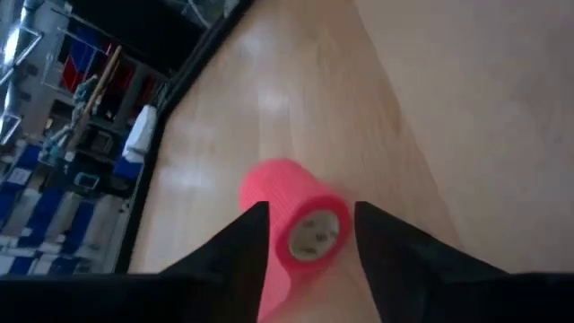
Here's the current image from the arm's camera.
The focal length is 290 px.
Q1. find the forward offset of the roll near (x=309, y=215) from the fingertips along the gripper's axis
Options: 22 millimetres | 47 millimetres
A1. 22 millimetres

